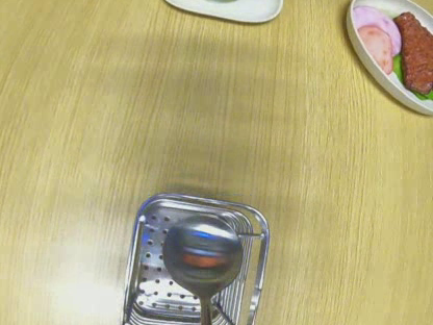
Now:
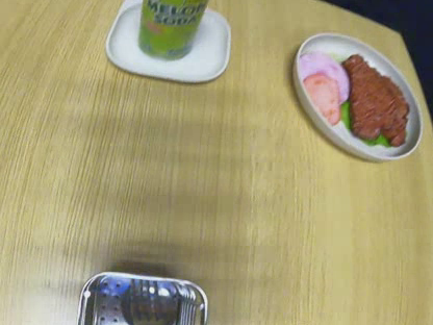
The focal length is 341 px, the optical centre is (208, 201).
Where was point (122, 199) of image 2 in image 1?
[174, 129]
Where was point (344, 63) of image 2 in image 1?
[395, 18]
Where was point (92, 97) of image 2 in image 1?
[144, 32]
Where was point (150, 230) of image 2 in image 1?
[202, 163]
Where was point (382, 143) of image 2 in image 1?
out of view
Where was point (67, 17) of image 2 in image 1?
out of view
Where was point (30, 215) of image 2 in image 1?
[77, 145]
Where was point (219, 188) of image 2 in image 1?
[273, 125]
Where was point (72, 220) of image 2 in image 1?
[121, 149]
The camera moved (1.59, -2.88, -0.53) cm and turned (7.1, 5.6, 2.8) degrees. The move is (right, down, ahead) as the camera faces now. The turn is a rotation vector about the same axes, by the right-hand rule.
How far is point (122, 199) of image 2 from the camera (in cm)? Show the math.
Same point in image 1: (174, 129)
Lens distortion: too large to triangulate
Depth by eye ≈ 29.3 cm
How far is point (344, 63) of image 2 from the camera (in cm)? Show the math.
Same point in image 1: (395, 18)
Lens distortion: too large to triangulate
Depth by eye ≈ 38.0 cm
